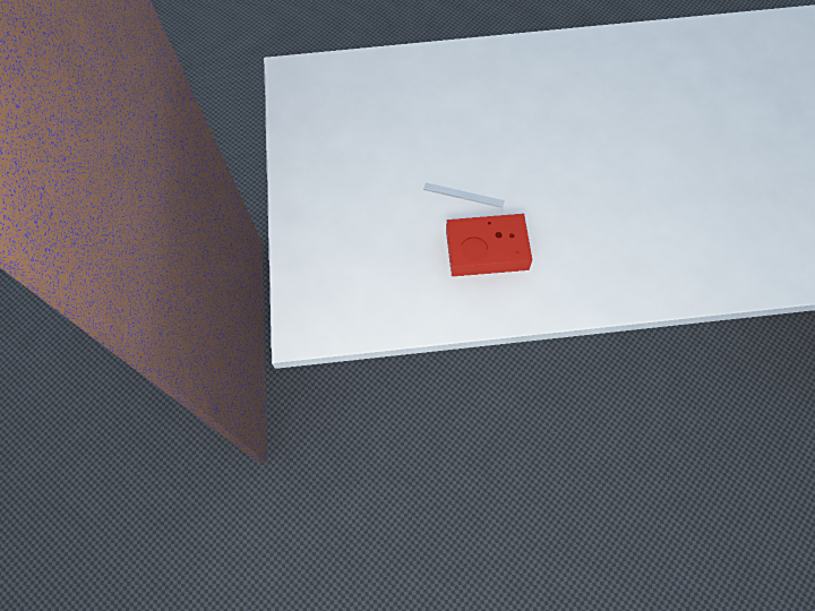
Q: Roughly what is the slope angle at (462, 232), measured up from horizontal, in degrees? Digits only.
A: 1
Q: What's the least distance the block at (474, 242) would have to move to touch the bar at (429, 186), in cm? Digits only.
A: 3.4
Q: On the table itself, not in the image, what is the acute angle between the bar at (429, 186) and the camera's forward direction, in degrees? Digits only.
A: 72
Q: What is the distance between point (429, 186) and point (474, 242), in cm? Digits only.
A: 14.4
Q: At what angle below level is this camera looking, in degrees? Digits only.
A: 67
